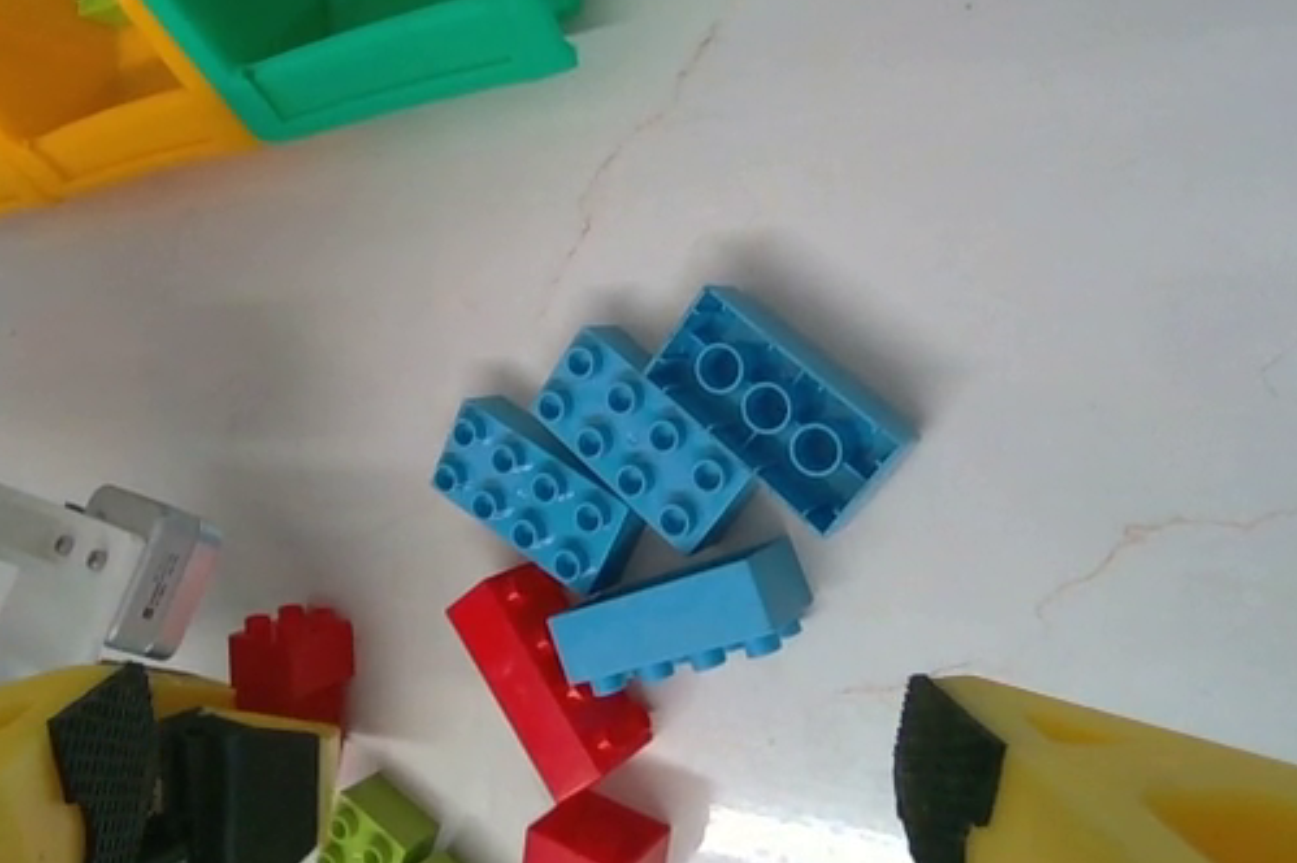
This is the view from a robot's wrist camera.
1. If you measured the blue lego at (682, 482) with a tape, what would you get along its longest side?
~64 mm
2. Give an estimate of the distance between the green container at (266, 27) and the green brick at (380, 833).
~269 mm
